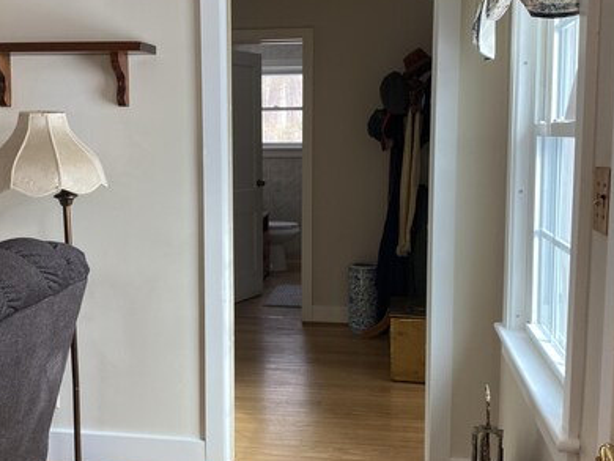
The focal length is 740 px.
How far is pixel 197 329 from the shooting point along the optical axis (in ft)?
9.24

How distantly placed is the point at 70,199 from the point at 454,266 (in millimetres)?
1376

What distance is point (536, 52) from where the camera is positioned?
89.7 inches

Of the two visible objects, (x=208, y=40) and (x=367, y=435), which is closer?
(x=208, y=40)

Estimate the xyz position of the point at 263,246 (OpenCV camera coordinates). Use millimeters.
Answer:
(-364, 130, 6182)

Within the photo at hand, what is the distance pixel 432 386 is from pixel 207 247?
97cm

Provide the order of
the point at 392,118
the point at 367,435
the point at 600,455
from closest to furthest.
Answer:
the point at 600,455
the point at 367,435
the point at 392,118

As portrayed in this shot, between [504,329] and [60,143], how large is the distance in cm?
158

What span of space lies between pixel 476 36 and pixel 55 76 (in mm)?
1526

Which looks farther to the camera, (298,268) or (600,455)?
(298,268)

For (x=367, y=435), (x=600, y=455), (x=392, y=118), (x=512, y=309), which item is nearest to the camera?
(x=600, y=455)

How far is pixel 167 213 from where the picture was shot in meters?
2.76

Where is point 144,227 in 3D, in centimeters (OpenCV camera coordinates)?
(-62, -1, 278)

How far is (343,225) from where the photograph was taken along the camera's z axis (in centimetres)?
490

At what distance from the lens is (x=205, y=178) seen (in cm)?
271

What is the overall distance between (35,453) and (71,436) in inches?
34.8

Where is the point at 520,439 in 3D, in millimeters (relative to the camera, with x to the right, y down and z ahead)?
(623, 614, 2259)

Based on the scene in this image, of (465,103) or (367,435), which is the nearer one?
(465,103)

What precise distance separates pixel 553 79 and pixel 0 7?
1970 mm

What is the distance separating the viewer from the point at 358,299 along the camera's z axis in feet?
15.5

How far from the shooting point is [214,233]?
2.73m

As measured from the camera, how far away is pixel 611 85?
1341 mm

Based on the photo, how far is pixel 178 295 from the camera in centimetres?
281
